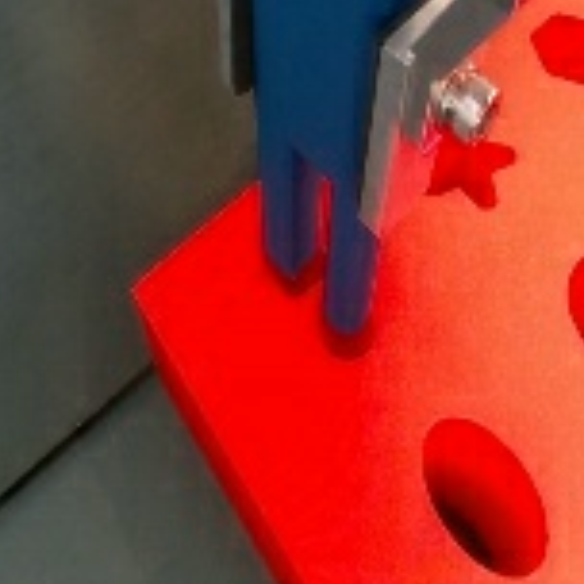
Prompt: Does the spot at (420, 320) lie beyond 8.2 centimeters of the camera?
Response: Yes.

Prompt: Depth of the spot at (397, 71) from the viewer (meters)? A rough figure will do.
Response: 0.11 meters.

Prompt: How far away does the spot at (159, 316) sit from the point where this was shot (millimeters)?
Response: 196 millimeters.

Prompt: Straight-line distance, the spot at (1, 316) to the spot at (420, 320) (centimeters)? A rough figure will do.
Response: 14 centimeters.

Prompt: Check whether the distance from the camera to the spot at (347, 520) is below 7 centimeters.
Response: No.

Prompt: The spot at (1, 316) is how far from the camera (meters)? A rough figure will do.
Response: 0.21 meters.

